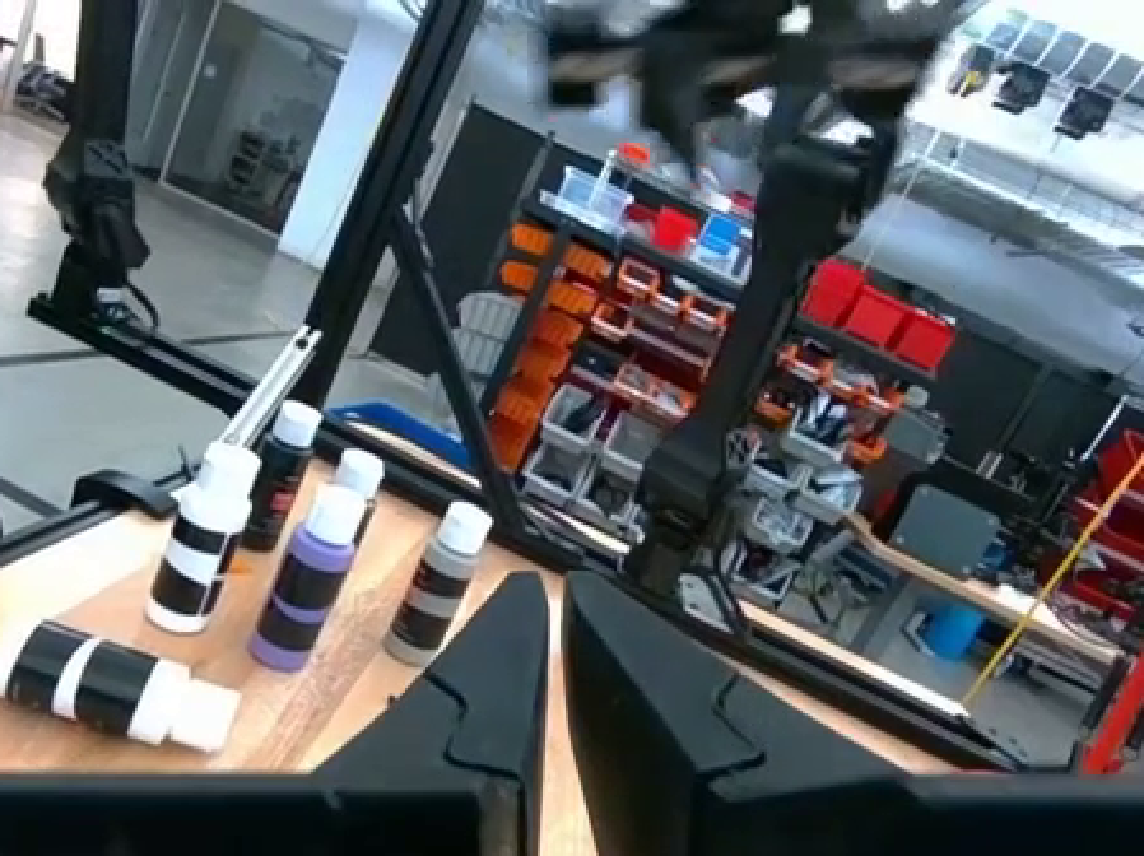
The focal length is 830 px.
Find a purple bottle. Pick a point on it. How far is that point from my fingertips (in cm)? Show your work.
Where the fingertips would meet: pixel (550, 601), depth ~ 10.9 cm
Purple bottle: pixel (317, 564), depth ~ 41.8 cm
Forward = object depth - fingertip depth = 41.8 - 10.9 = 30.9 cm
Right of the fingertips ~ -8.8 cm
Down from the fingertips ~ 3.4 cm
Total distance = sqrt(forward**2 + right**2 + down**2) = sqrt(30.9**2 + (-8.8)**2 + 3.4**2) = 32.3 cm
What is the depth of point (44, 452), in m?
2.300
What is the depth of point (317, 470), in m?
0.729
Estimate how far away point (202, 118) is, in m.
4.510
